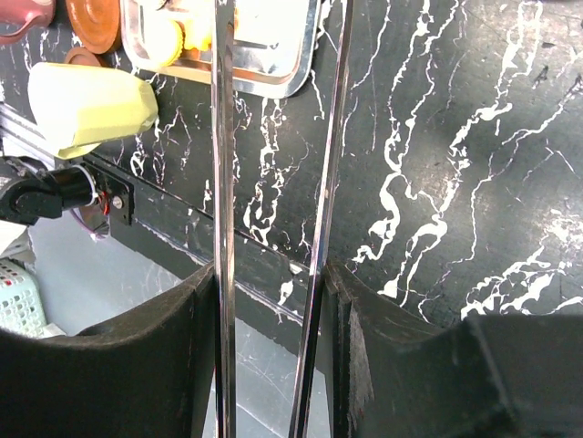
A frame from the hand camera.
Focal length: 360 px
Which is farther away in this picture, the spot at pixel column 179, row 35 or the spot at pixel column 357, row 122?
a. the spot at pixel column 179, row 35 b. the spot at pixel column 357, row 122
a.
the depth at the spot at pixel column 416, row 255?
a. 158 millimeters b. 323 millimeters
b.
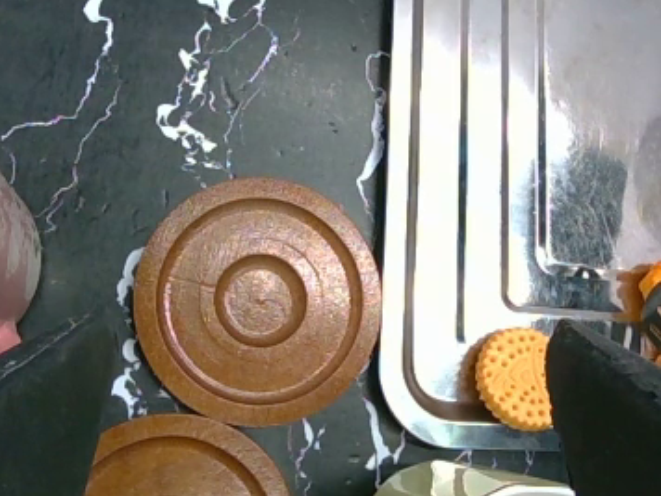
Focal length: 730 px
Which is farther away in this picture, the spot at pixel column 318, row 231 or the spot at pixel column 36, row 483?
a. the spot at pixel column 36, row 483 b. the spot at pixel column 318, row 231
b.
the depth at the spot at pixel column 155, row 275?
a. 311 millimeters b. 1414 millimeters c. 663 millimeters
a.
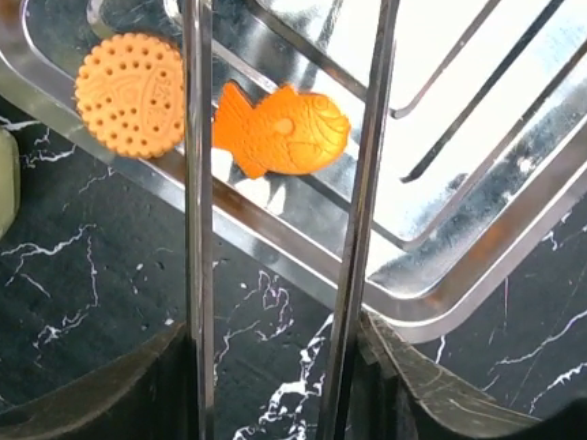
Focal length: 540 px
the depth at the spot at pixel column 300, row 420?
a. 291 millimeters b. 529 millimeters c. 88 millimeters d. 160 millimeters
a.
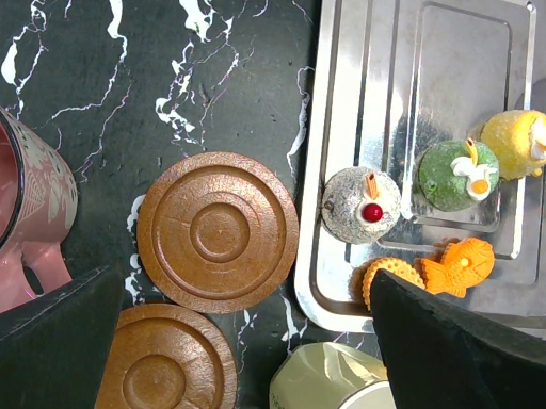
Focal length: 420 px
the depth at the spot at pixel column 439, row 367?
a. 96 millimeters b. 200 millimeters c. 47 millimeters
a.
